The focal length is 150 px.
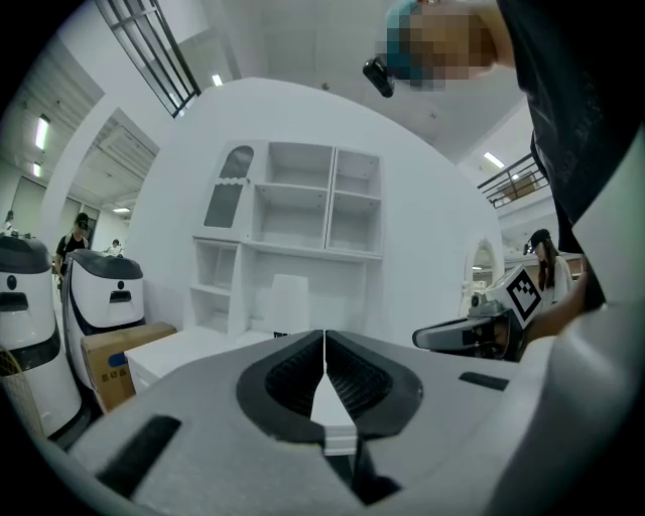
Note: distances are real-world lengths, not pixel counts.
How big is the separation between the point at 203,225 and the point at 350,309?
3.129ft

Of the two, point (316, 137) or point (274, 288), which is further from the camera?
point (316, 137)

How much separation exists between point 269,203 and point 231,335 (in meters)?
0.788

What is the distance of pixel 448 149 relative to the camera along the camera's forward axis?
8.811ft

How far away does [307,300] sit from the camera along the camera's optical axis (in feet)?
1.600

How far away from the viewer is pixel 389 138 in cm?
111.8

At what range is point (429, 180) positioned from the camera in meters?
1.090

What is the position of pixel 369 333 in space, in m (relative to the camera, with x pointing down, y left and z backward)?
(0.407, -0.243, -0.748)

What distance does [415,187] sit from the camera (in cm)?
105.9

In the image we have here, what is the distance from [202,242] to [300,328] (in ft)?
2.218

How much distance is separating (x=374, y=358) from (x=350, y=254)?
0.640 meters

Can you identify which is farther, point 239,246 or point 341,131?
point 341,131

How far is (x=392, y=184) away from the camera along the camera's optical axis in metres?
1.038

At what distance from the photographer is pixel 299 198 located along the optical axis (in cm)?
83.4

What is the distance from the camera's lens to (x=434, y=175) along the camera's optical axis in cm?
111.0

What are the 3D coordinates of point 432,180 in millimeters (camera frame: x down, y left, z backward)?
(-676, -963, -1095)

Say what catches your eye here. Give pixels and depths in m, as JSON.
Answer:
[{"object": "lamp", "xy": [288, 300], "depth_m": 0.439}]

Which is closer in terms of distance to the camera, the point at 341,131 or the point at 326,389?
the point at 326,389
